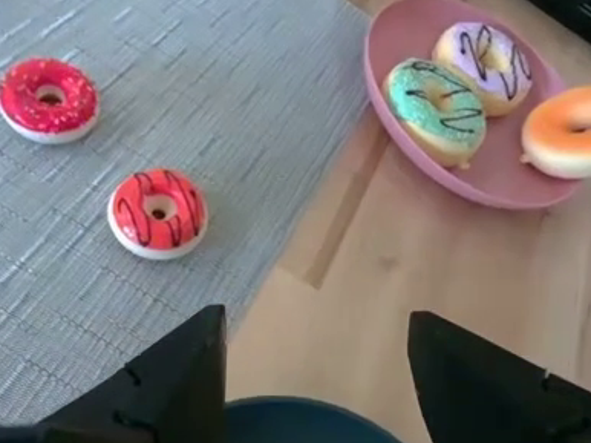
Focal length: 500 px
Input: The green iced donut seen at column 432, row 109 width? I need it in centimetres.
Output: 8.2 cm
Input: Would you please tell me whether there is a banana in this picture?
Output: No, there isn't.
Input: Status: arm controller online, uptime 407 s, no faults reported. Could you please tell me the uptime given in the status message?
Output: The reported uptime is 407 s.
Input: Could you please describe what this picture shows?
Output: Two red toy-like donuts lie on a grey woven mat, while three more in green, lilac and orange sit in a pink dish on a wooden surface, with black gripper fingers at the bottom edge.
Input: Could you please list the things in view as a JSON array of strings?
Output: ["red donut with sprinkles", "red donut with dark drizzle", "mint green donut", "lilac donut", "orange donut", "pink dish", "grey woven mat", "wooden surface", "dark teal rounded object", "black gripper fingers"]
